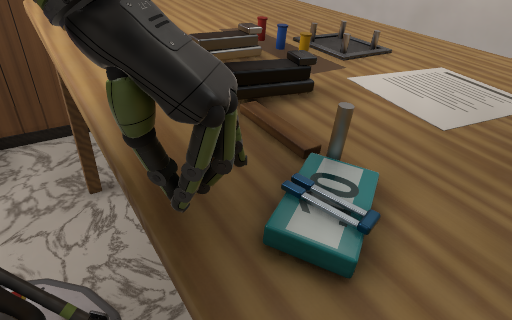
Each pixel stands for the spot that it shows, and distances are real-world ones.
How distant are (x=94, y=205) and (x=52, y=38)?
0.78m

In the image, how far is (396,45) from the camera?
35.38 inches

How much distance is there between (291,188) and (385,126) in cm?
25.3

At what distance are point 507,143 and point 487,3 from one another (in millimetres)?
934

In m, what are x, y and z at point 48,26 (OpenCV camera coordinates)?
(-0.492, -0.317, 0.774)

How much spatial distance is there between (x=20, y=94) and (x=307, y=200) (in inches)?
66.63

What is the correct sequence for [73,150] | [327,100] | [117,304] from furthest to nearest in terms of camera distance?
[73,150], [117,304], [327,100]

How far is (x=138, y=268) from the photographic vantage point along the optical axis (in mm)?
1080

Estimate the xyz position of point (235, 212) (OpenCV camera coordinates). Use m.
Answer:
(-0.019, 0.048, 0.301)

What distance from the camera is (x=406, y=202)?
13.13 inches

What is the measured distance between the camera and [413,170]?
38.4 cm

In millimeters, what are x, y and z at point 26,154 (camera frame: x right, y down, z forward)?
(-1089, -26, 1549)

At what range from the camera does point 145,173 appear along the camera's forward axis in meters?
0.34

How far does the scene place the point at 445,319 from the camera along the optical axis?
0.751 feet

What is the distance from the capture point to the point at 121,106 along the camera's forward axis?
0.20m

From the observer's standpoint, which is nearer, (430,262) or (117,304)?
(430,262)

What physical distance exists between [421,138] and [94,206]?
4.053 ft

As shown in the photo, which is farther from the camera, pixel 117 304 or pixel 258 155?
pixel 117 304

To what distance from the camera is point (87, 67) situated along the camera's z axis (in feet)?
1.88

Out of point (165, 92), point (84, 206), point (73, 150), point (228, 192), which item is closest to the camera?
point (165, 92)

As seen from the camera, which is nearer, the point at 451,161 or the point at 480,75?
the point at 451,161

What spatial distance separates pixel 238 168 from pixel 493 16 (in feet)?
4.00

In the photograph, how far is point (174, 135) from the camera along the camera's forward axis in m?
0.41
